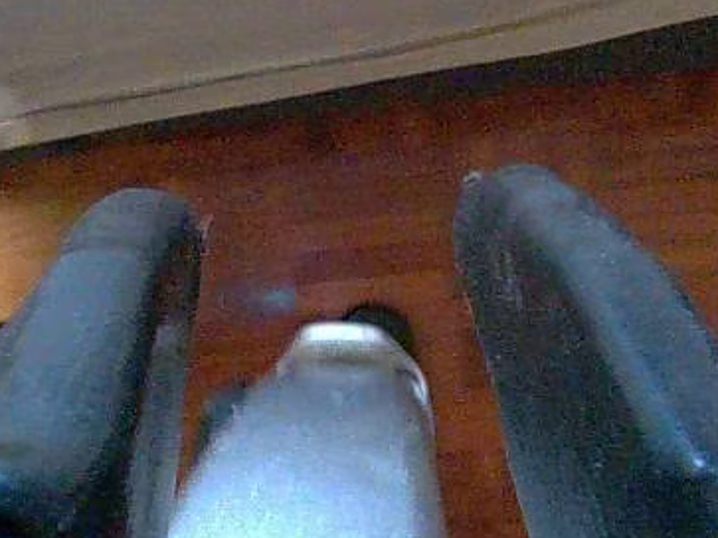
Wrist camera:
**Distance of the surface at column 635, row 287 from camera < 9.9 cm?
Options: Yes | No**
Yes

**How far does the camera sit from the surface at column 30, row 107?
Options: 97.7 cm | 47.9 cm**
47.9 cm

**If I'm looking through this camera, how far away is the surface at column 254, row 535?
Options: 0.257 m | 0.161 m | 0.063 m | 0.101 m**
0.161 m

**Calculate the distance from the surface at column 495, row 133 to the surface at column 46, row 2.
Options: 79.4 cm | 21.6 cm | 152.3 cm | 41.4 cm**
41.4 cm

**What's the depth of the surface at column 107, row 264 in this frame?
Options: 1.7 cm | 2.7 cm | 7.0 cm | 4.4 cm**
7.0 cm

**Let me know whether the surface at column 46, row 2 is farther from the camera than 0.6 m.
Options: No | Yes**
No

